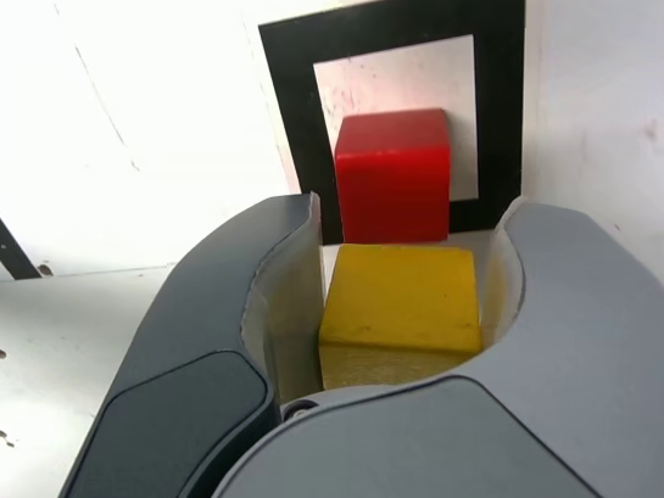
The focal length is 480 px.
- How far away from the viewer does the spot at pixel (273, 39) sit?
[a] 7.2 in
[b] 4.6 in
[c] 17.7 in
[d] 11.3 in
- a
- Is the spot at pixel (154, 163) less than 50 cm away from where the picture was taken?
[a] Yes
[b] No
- a
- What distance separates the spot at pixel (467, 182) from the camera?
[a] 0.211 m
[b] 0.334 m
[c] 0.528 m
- a
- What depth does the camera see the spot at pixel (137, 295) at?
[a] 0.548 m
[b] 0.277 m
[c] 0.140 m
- b
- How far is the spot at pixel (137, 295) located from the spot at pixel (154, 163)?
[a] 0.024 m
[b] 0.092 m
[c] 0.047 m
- b
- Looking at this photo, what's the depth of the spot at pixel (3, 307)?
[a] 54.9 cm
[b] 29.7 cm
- b
